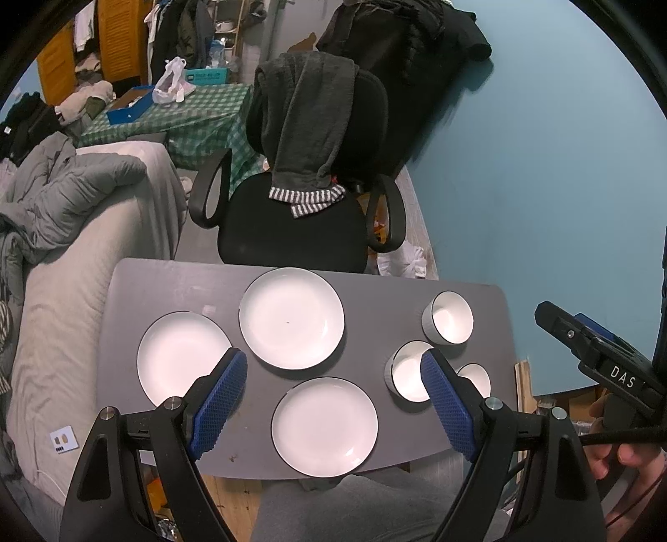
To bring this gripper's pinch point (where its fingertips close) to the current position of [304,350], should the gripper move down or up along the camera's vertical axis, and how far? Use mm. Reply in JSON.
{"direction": "down", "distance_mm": 81}

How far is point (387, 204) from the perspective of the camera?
706mm

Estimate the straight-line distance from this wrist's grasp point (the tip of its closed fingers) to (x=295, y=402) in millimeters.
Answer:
296

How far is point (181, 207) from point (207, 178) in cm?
70.8

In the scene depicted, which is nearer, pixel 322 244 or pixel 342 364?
pixel 342 364

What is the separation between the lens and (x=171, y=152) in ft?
3.739

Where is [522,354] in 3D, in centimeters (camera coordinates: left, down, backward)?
(-51.1, 19.6, -53.1)

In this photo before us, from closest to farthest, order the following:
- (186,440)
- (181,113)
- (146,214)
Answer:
1. (186,440)
2. (146,214)
3. (181,113)

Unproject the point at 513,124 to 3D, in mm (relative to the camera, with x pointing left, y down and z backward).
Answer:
(-535, -465, -508)

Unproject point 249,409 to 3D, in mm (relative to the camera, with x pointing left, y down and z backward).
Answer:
(135, 207, -362)

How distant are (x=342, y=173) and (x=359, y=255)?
1.057 ft

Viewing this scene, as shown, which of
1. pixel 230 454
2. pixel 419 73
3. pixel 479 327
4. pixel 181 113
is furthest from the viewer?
pixel 181 113

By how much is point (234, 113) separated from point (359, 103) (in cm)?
84.4

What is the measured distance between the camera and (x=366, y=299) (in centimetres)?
49.5

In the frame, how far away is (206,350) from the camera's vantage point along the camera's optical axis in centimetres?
37.2

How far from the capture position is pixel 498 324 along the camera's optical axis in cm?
56.9

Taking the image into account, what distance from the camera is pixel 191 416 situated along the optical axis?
6.8cm

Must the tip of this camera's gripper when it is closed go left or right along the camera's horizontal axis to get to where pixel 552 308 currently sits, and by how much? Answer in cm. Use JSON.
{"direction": "right", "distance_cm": 14.7}

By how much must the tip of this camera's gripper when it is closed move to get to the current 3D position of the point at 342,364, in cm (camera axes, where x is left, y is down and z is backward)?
(-1.7, 11.1, -30.4)

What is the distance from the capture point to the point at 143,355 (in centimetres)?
31.9

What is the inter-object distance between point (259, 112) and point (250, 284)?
0.562 metres

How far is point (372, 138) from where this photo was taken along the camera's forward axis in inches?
27.96

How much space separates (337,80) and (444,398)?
31.46 inches

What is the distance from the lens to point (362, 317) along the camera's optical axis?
479 millimetres

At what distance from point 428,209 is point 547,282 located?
24.43 inches

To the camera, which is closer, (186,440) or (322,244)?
(186,440)

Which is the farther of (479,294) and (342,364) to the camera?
(479,294)
